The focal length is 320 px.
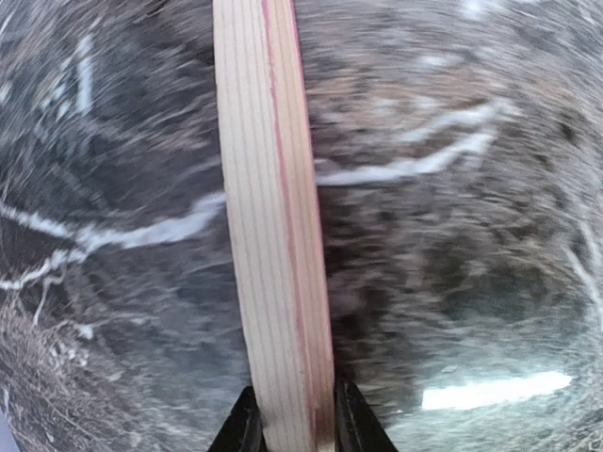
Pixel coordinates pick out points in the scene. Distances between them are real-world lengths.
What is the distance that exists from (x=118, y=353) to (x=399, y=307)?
106mm

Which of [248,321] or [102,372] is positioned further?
[102,372]

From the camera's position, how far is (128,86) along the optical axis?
0.329 feet

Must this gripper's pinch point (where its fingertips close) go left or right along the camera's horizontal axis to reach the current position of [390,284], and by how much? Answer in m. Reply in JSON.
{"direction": "right", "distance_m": 0.026}

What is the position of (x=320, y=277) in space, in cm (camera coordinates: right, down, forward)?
(0.7, 1.4, 8.7)

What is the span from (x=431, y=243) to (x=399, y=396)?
51 mm

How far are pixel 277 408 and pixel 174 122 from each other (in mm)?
92

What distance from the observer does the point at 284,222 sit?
0.246ft

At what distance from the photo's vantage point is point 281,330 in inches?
3.01

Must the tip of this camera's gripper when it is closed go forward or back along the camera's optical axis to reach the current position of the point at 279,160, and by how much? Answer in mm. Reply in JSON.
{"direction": "back", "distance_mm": 18}

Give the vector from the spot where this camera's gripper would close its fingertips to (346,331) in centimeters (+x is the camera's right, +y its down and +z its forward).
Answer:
(1.3, -2.2, 0.1)

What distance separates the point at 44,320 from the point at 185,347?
8.1 centimetres

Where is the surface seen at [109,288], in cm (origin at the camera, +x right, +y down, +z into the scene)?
(-6.9, 2.3, 10.7)

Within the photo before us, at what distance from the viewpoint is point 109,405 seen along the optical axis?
0.113m

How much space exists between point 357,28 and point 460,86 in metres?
0.036

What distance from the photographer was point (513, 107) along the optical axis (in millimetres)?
80

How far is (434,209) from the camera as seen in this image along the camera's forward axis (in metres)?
0.087

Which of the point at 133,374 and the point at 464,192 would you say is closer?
the point at 464,192

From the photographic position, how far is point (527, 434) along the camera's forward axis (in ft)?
0.277

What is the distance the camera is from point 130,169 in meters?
0.102

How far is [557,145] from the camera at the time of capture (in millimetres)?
78

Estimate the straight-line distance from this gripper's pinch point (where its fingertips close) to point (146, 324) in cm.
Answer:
6.0

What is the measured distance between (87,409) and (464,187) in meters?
0.182

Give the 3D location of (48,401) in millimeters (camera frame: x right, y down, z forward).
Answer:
(-134, 96, 123)
